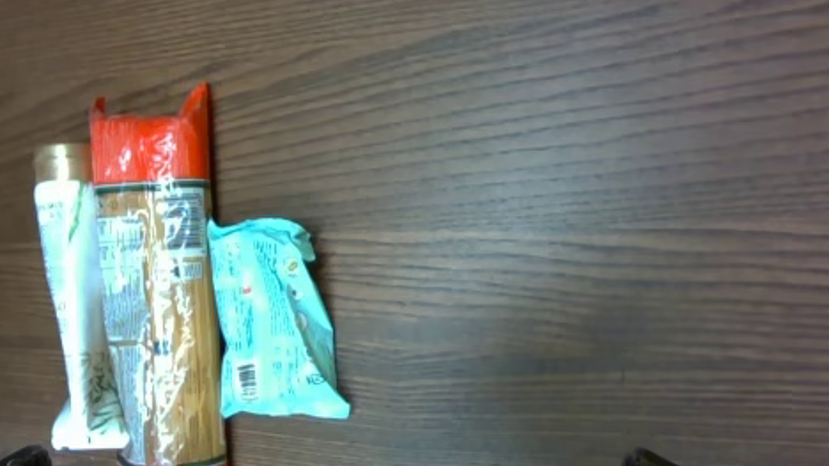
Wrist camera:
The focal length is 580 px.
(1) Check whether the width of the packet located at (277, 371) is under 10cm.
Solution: Yep
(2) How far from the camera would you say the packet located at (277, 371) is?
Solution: 354mm
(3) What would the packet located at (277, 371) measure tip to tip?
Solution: 125mm
